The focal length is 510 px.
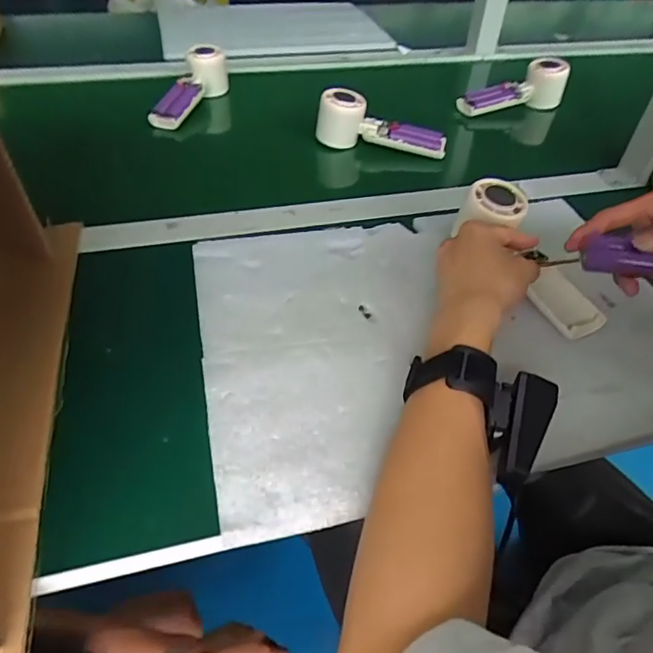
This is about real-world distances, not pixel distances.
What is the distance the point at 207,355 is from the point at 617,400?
309mm

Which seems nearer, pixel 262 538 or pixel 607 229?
pixel 262 538

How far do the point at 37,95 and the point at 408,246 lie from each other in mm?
680

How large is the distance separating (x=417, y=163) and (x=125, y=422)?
475 mm

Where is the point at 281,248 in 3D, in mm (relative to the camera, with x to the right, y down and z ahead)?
(-42, -73, 477)

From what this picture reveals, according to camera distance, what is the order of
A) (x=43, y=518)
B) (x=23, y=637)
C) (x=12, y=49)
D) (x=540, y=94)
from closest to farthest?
(x=23, y=637) → (x=43, y=518) → (x=540, y=94) → (x=12, y=49)

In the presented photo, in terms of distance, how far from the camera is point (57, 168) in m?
0.938

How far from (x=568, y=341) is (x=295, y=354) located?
0.735ft

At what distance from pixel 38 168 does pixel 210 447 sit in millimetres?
841

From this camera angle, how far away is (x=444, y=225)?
0.509 metres

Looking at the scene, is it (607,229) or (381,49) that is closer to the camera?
(607,229)

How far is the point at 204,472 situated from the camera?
1.083 ft

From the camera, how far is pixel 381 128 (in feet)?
2.078

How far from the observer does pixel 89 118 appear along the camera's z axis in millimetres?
829

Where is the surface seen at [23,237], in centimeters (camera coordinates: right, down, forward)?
(-25.8, -7.6, 43.1)

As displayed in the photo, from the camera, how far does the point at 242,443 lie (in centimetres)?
34.1

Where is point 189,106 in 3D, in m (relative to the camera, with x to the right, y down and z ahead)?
(-0.180, -0.288, 0.663)

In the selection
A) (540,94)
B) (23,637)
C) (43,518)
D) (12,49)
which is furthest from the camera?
(12,49)

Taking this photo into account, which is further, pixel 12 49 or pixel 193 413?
pixel 12 49

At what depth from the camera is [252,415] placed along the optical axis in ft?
1.159

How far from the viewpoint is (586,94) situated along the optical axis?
37.92 inches

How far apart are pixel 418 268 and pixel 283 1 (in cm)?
83.8

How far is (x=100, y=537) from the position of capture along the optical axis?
30.2 centimetres
